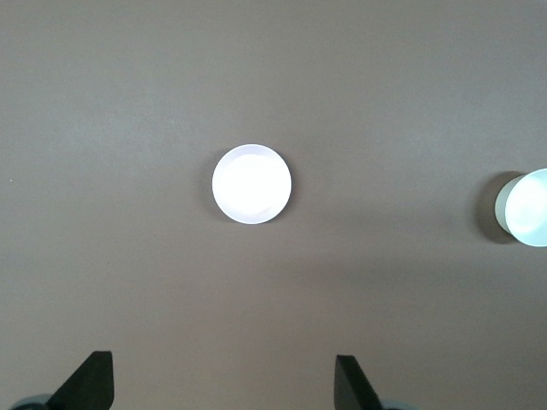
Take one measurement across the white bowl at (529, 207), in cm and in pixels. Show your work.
Actual size ≈ 10.7 cm
Edges: (525, 174), (525, 243)
Size in the image = 243 - 174 = 69 px
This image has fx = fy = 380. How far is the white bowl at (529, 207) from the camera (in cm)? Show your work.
Depth = focal length × actual size / size in the image = 380 × 10.7 / 69 = 58.9 cm
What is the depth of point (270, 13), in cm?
57.2
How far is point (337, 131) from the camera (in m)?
0.60
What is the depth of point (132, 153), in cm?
60.8
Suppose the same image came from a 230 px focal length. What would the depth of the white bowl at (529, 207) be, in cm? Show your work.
Depth = focal length × actual size / size in the image = 230 × 10.7 / 69 = 35.7 cm
